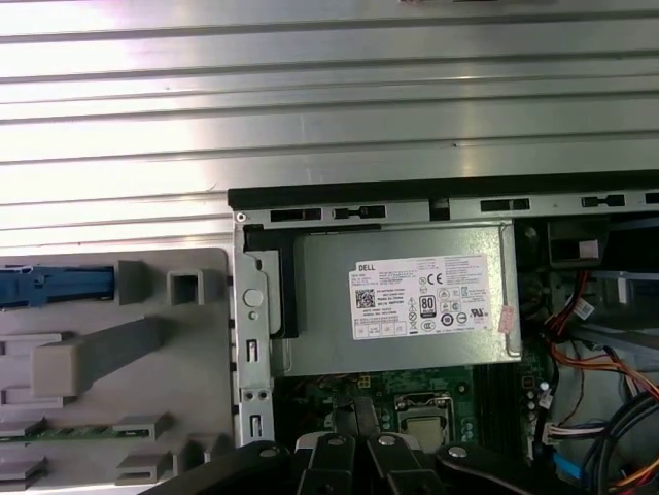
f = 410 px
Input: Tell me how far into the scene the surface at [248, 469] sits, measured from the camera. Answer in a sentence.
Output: That's 9.5 cm.
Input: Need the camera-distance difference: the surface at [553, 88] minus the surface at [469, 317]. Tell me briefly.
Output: Around 16.8 cm deeper.
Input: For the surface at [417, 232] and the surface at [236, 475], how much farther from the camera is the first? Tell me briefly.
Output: 13.1 cm more distance.
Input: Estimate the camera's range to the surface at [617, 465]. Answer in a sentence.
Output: It's about 36.7 cm away.
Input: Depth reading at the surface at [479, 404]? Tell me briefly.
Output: Somewhere near 35.9 cm.
